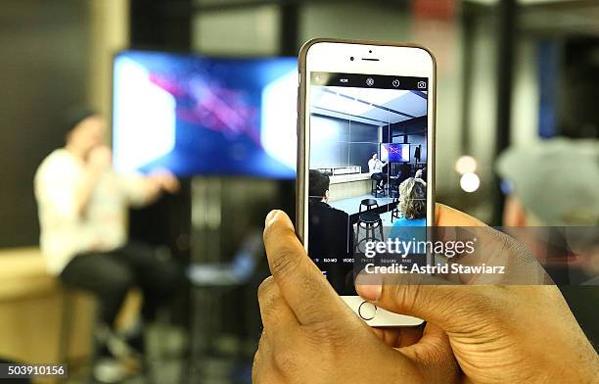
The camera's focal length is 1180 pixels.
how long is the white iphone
close to 5.1 inches
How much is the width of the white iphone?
Best guess: 2.5 inches.
